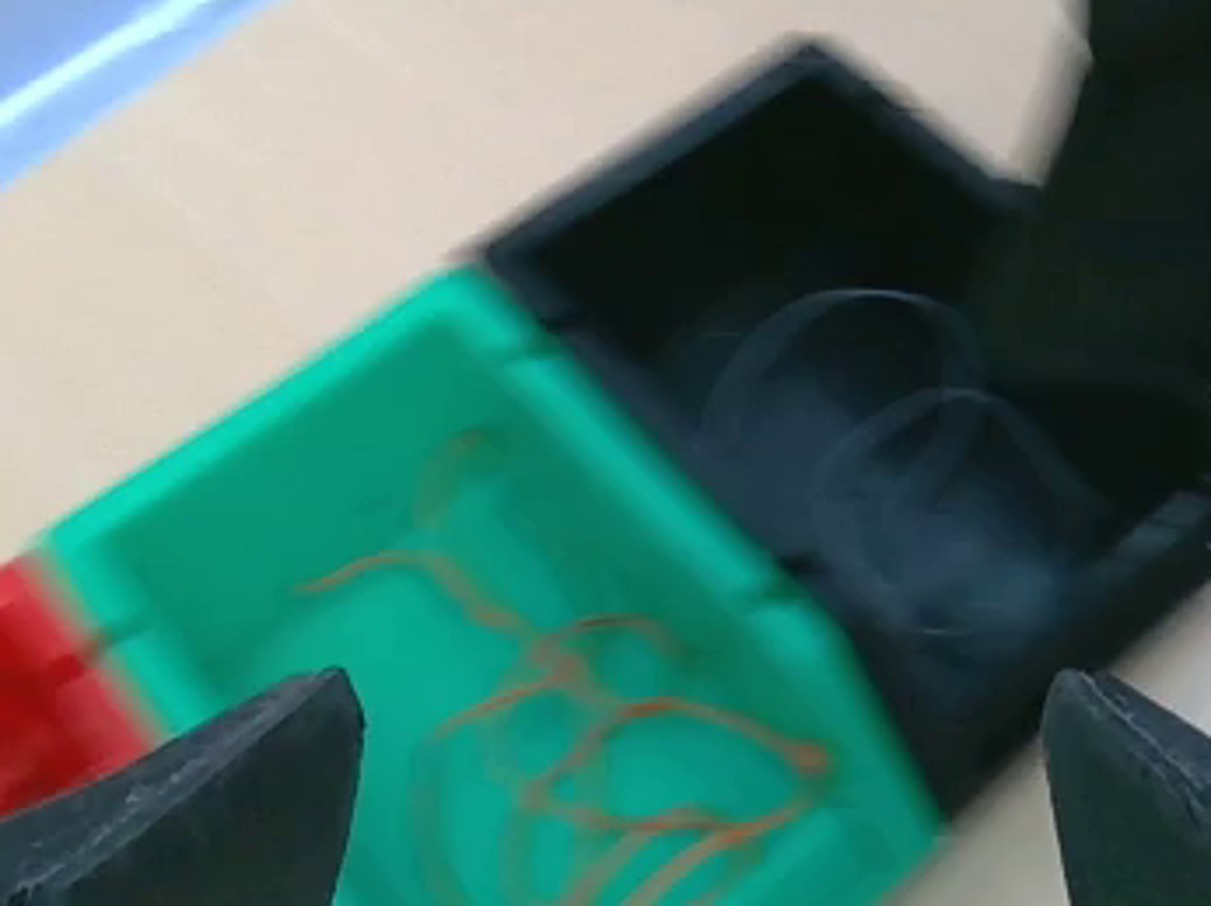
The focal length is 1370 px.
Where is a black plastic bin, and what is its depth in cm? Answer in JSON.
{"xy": [761, 274], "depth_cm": 42.3}
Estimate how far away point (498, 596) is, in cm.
38.0
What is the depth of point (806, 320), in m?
0.421
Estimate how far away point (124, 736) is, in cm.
28.9
